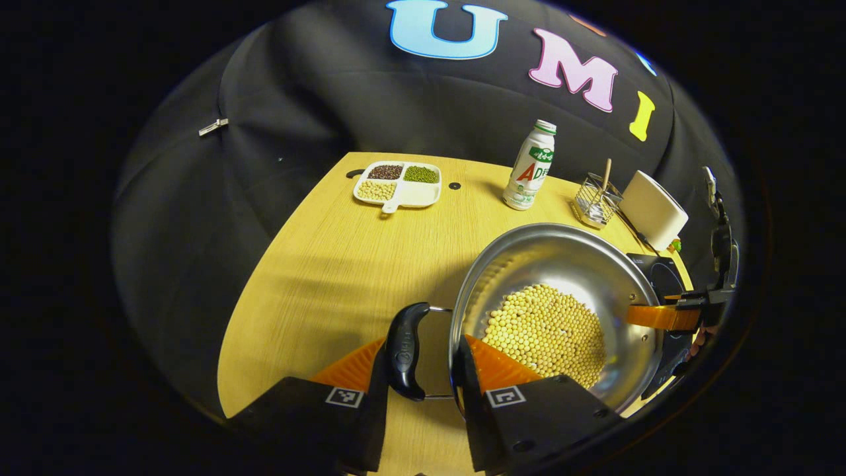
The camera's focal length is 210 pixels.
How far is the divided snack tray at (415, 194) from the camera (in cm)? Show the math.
Physical span ≈ 16.3 cm
Opposite edges: (355, 184), (440, 190)
Span in pixels = √((440 − 355)² + (190 − 184)²) = 85 px
Distance from the camera = focal length × physical span ÷ span in pixels = 210 × 16.3 ÷ 85 = 40.3 cm
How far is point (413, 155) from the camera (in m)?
0.553
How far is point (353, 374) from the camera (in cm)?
8.4
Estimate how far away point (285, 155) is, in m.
0.516
